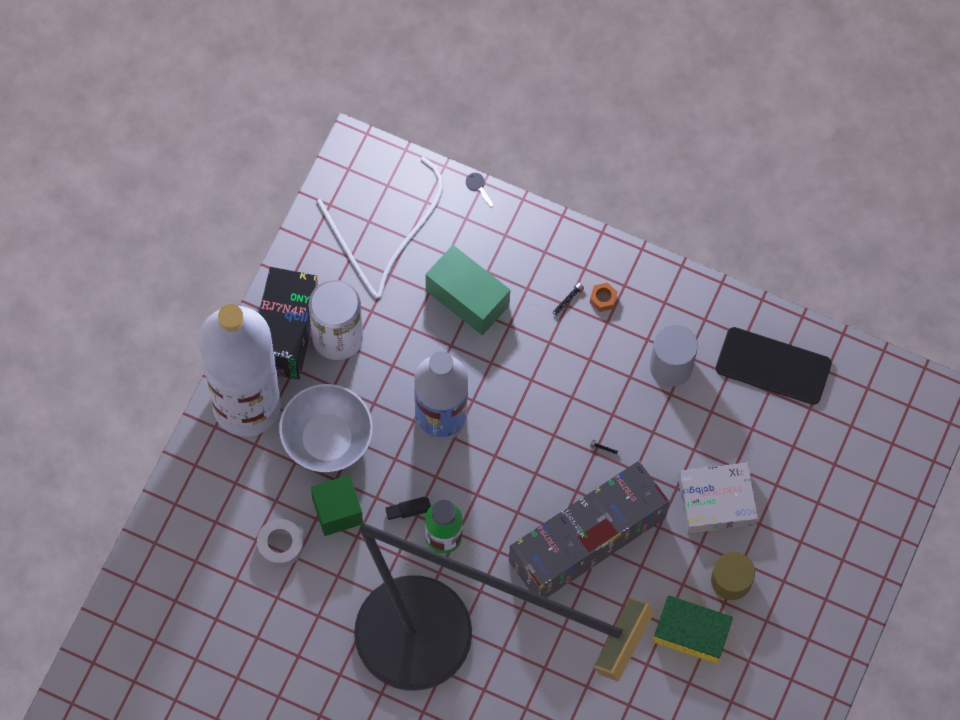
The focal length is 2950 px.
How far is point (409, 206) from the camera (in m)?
3.908
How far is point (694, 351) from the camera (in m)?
3.755
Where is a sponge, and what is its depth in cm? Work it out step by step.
Pixel: (692, 629)
Edges: (685, 652), (700, 606)
Size in pixels = √((700 − 685)² + (652 − 606)²) = 48 px
Real size ≈ 6.1 cm
Distance from the camera = focal length × real size ÷ size in pixels = 2950 × 6.1 ÷ 48 = 374.9 cm
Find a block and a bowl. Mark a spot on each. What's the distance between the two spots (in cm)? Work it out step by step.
Block: at (467, 289), depth ≈ 380.5 cm
Bowl: at (326, 428), depth ≈ 379.1 cm
Gap in the image plane ≈ 25.5 cm
Depth gap = 380.5 − 379.1 = 1.4 cm
Total distance = √(gap in the image plane² + depth gap²) = √(25.5² + 1.4²) = 25.5 cm
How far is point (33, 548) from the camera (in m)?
4.632
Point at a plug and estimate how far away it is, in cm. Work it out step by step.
Pixel: (408, 508)
Edges: (387, 514), (429, 503)
Size in pixels = √((429 − 387)² + (514 − 503)²) = 43 px
Real size ≈ 5.5 cm
Distance from the camera = focal length × real size ÷ size in pixels = 2950 × 5.5 ÷ 43 = 377.3 cm
